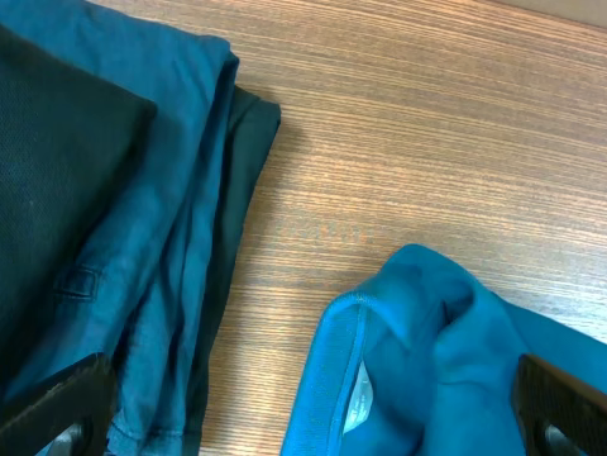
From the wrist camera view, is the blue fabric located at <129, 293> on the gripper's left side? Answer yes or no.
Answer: Yes
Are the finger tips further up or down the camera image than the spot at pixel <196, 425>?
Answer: Up
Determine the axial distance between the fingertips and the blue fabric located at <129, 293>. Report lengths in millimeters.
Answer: 86 millimeters
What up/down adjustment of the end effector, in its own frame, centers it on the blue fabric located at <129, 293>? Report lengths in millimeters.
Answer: Down: 38 millimeters
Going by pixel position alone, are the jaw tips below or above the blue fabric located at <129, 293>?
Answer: Below
